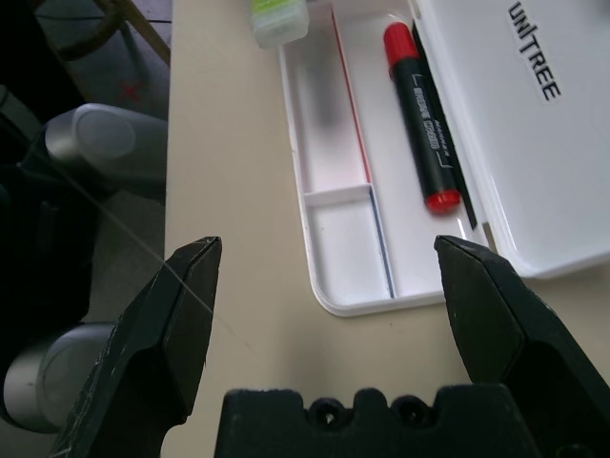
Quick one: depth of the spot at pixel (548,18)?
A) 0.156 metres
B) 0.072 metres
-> A
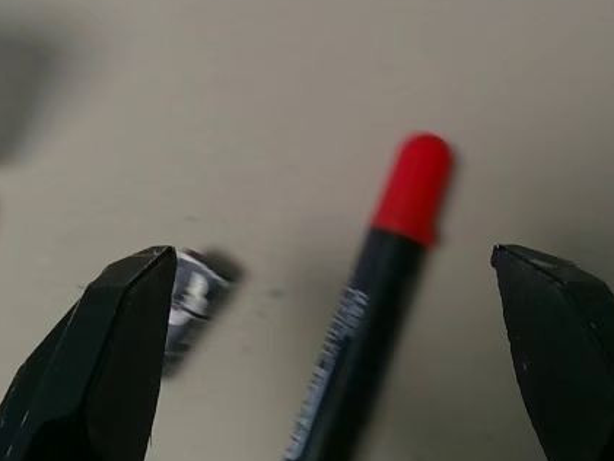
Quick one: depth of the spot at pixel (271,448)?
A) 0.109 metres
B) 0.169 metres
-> B
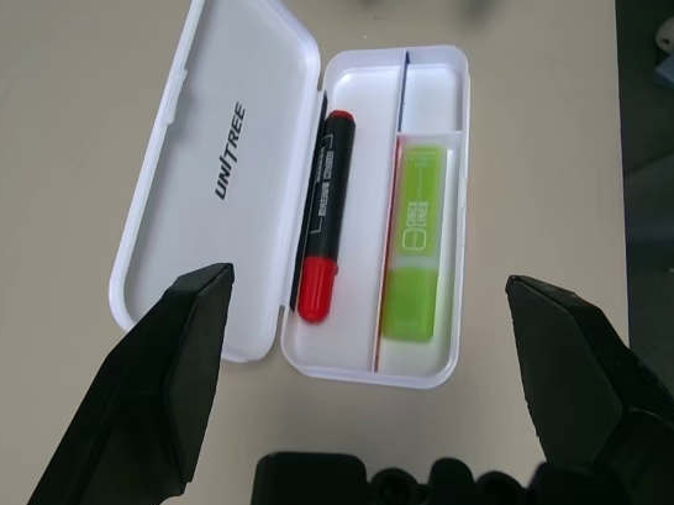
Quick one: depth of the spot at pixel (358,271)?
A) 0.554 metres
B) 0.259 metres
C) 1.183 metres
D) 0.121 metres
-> B
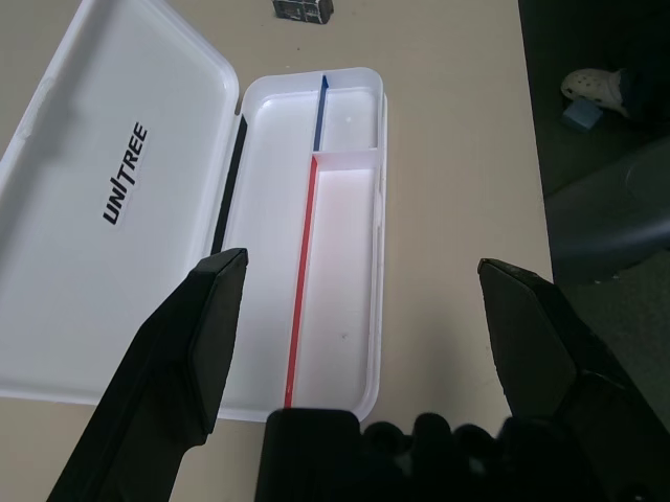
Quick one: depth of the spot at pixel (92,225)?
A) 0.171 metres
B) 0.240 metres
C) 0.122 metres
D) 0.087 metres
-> A
